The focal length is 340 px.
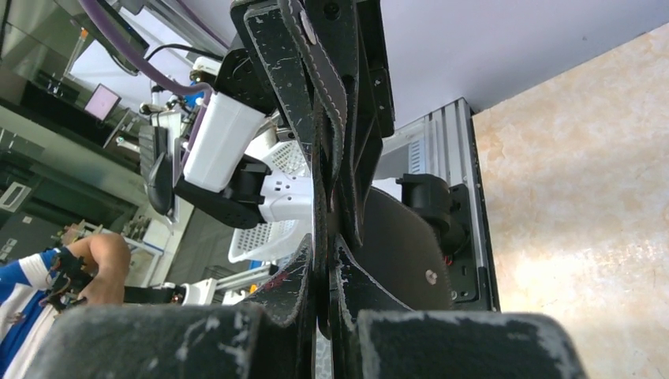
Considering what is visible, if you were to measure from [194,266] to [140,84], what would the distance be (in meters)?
1.842

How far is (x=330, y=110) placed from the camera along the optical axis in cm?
15.2

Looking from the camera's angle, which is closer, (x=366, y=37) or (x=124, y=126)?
(x=366, y=37)

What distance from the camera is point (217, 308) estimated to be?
3.4 cm

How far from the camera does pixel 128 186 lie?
4.441 meters

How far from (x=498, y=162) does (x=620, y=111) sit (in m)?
0.168

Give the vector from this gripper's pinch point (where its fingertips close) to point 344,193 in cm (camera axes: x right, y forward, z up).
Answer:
(0.9, 1.8, 2.0)

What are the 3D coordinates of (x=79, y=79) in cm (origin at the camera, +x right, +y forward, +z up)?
(-234.8, 309.8, 103.3)

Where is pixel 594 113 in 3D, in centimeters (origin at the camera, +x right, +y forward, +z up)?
(37.4, 48.6, 11.3)

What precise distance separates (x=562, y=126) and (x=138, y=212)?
5197 mm

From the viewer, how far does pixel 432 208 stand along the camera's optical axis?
1.468 feet

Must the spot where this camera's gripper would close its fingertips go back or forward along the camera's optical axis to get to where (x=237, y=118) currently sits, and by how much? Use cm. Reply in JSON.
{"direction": "forward", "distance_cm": 18.3}

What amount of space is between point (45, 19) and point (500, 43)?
4.368 m

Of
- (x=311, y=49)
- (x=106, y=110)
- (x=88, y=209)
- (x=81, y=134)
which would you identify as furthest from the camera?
(x=88, y=209)

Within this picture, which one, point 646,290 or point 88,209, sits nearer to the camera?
point 646,290

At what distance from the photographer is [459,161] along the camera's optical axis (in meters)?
0.619

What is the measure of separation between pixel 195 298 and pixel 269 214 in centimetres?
63.8

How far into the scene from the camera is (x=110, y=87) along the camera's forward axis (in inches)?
125.20

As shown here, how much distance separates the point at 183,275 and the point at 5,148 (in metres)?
2.594

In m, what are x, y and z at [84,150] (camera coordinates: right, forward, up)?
(-3.016, 4.071, 0.500)

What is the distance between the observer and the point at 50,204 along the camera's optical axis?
4159 millimetres

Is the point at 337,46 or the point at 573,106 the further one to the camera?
the point at 573,106

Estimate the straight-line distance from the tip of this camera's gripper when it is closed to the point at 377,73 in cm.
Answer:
10.1

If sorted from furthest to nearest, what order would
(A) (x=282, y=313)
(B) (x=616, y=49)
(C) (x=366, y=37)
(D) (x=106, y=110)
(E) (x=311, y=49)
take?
(D) (x=106, y=110), (B) (x=616, y=49), (C) (x=366, y=37), (E) (x=311, y=49), (A) (x=282, y=313)

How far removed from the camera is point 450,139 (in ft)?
2.164

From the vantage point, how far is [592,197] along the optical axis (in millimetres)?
436

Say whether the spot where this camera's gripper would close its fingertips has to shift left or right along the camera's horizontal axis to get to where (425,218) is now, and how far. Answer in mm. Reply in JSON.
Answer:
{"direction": "right", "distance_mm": 123}
